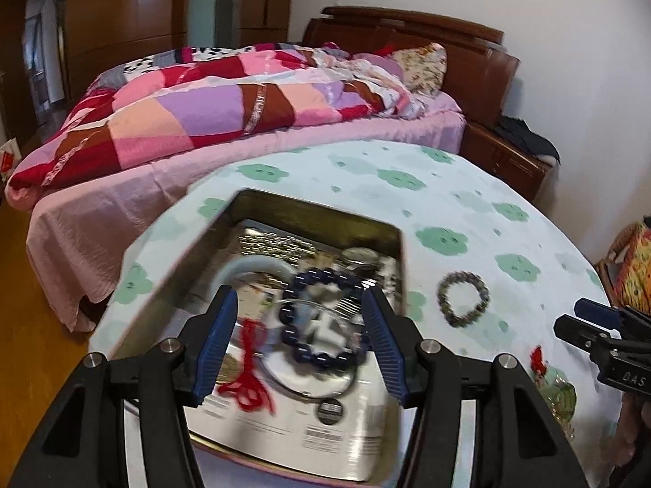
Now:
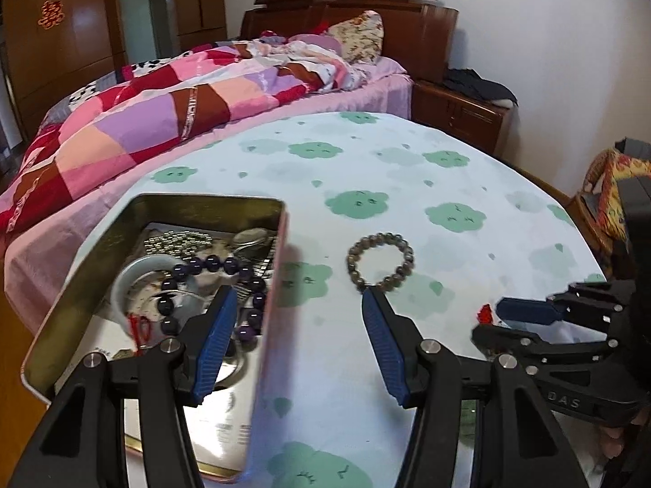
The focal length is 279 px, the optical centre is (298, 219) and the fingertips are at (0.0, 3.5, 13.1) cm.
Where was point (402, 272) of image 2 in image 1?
[481, 309]
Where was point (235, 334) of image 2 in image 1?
[351, 348]
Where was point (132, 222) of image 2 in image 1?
[229, 214]
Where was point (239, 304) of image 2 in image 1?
[347, 318]
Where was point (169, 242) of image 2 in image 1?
[273, 245]
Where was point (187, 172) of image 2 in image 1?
[278, 173]
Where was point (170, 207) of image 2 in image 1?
[269, 208]
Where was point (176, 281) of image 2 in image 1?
[298, 289]
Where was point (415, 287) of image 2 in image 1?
[488, 323]
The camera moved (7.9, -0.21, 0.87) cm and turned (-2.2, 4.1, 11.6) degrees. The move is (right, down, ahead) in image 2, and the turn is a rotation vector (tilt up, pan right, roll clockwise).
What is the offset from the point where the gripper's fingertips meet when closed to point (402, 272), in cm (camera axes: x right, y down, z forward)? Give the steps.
Same point in image 1: (481, 309)
Lens distortion: too large to triangulate
Depth by eye: about 20.8 cm
Right of the camera: about 8.3 cm
Down from the camera: about 4.2 cm
Offset = (right, down, depth) - fingertips = (8.3, 4.2, 20.8) - (0.0, 3.5, 13.1) = (8.3, 0.7, 7.7) cm
Would the fingertips close on that exact spot? no
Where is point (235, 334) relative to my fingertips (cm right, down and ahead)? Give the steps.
Same point in image 1: (351, 348)
Lens distortion: too large to triangulate
Depth by eye: about 16.6 cm
Right of the camera: about -4.0 cm
Down from the camera: about 7.4 cm
Offset = (right, down, depth) - fingertips = (-4.0, 7.4, 16.6) - (0.0, 3.5, 13.1) = (-4.0, 3.9, 3.5) cm
Would the fingertips close on that exact spot? no
